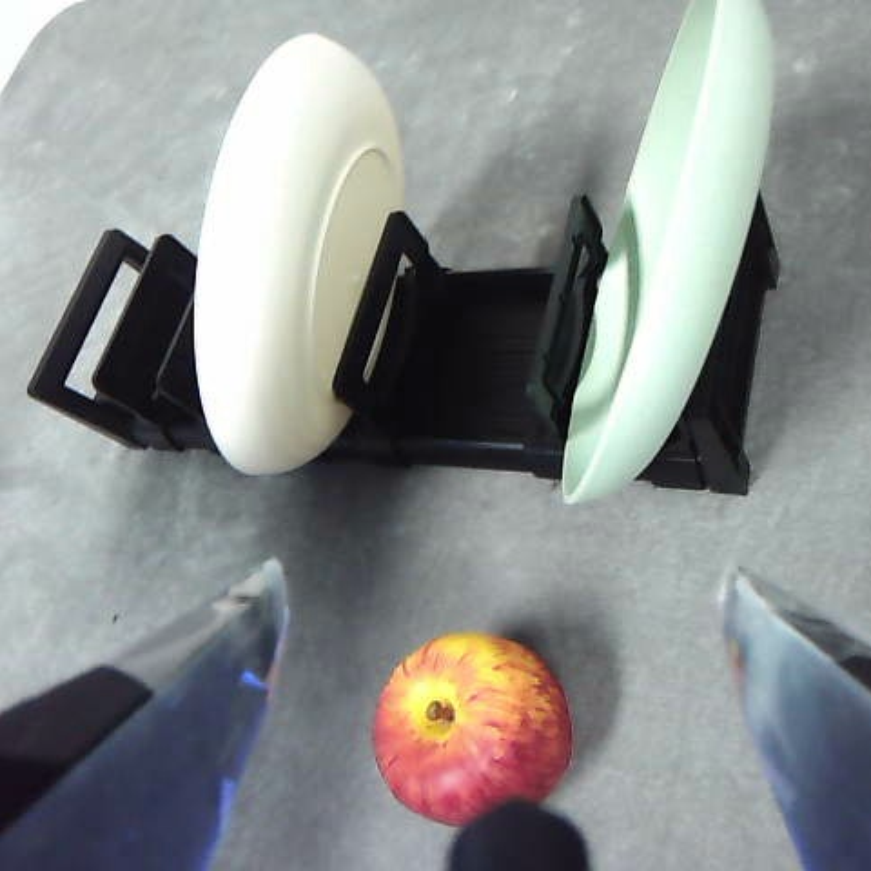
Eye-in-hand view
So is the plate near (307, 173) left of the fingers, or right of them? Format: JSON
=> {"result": "left"}
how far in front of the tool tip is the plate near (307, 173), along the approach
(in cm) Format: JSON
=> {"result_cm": 20.4}
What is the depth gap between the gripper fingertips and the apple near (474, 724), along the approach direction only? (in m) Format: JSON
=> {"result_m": 0.119}
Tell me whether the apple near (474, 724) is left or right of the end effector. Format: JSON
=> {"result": "left"}
